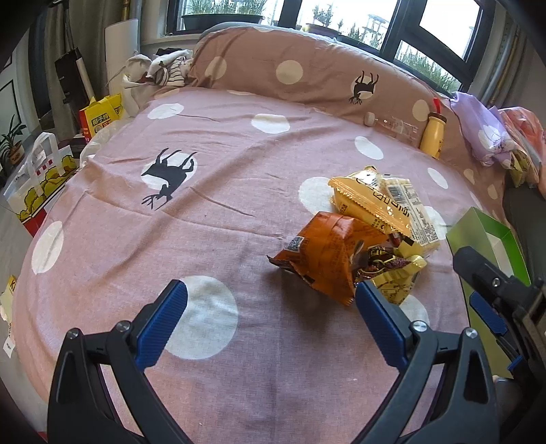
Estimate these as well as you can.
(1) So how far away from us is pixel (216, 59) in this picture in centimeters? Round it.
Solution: I'd estimate 40cm.
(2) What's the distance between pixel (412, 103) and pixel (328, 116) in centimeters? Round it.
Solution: Around 30cm.
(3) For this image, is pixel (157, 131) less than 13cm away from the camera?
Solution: Nope.
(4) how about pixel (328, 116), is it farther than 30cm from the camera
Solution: Yep.
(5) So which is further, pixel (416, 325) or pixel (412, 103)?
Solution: Pixel (412, 103) is more distant.
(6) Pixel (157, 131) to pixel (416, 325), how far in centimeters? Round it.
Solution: It comes to 37cm.
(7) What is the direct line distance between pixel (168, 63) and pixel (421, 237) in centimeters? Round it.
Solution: Approximately 64cm.
